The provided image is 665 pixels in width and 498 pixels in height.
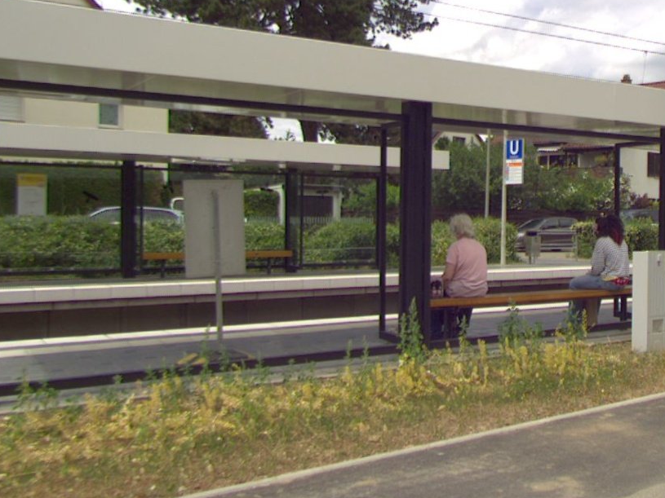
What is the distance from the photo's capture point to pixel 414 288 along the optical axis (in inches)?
298

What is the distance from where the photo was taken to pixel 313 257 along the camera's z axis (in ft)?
67.5

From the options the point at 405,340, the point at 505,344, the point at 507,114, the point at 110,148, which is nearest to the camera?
the point at 405,340

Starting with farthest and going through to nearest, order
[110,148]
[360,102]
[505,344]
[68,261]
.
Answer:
1. [68,261]
2. [110,148]
3. [360,102]
4. [505,344]

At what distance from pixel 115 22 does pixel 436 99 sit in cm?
289

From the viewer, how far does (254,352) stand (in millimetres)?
7531

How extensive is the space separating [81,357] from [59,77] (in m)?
2.51

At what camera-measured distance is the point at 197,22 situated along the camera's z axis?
652cm

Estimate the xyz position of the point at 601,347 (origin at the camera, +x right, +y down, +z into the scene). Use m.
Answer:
(2.74, 0.98, 7.97)

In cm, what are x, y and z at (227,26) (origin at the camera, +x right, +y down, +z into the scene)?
(-81, -170, 663)

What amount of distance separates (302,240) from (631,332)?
43.0 ft

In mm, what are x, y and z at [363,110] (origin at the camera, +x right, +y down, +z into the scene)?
(290, -1199, 7305)

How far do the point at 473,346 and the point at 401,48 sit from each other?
2.96 m

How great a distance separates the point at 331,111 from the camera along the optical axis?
721 cm

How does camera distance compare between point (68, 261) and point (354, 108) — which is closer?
point (354, 108)

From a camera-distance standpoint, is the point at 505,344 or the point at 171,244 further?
the point at 171,244

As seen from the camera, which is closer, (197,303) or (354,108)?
(354,108)

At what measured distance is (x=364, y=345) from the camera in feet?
24.4

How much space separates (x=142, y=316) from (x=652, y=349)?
35.3 feet

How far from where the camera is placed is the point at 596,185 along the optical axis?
37.9 meters

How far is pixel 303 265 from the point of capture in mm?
20219

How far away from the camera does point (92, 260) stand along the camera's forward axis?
61.0 feet

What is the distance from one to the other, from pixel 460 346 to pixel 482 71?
266 centimetres
